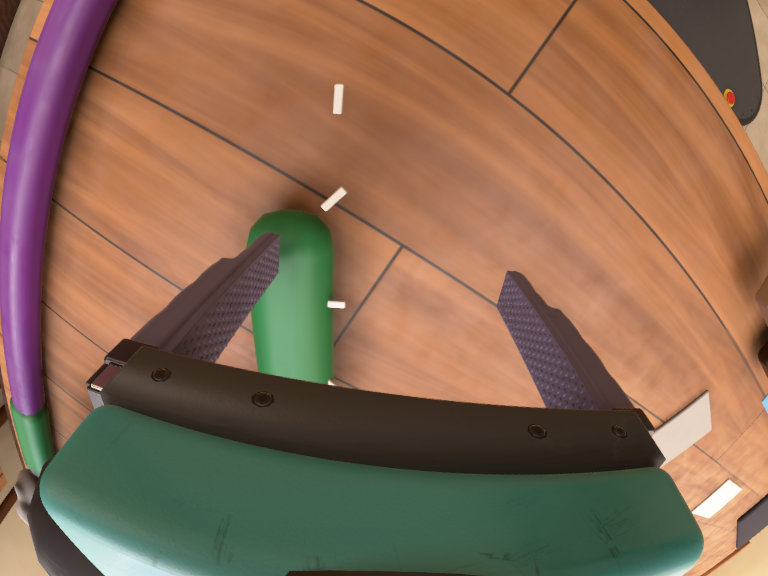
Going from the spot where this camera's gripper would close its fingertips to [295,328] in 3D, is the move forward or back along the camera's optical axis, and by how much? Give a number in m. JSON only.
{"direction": "forward", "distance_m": 0.029}

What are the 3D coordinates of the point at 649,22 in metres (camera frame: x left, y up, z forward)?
(-0.203, 0.203, 0.181)

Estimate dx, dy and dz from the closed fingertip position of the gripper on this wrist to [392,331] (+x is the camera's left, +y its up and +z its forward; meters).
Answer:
(-0.002, -0.044, 0.085)

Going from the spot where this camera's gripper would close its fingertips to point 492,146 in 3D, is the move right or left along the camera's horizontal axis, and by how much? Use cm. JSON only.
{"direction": "right", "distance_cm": 6.9}

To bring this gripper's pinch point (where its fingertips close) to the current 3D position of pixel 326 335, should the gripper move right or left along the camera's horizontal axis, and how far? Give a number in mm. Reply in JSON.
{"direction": "left", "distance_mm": 44}

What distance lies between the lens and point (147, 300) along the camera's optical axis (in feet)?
0.946

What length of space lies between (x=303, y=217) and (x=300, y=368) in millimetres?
103

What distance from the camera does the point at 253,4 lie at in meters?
0.193

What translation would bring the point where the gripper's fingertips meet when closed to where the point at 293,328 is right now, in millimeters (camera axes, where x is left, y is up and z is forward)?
(63, -36, 29)

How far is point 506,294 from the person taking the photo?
0.653 feet

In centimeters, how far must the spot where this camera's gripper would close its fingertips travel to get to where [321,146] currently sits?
10.2

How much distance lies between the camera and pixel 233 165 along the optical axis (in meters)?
0.241

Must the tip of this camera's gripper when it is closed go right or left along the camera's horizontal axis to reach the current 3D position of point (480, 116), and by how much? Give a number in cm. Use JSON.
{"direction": "right", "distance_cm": 6.0}

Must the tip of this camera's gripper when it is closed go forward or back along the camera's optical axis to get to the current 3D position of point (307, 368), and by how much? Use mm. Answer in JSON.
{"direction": "forward", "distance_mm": 44}

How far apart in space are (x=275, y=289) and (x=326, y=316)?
4.1 centimetres

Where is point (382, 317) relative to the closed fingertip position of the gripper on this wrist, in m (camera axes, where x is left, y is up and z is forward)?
(0.006, -0.032, 0.080)

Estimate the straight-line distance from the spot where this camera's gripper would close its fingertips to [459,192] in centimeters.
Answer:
8.3

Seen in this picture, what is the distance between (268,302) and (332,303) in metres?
0.042

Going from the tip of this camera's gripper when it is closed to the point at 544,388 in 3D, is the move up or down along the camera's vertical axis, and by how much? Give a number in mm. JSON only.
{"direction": "down", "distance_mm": 50}

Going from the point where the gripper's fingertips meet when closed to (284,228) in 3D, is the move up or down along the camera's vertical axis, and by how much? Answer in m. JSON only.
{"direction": "up", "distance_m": 0.026}
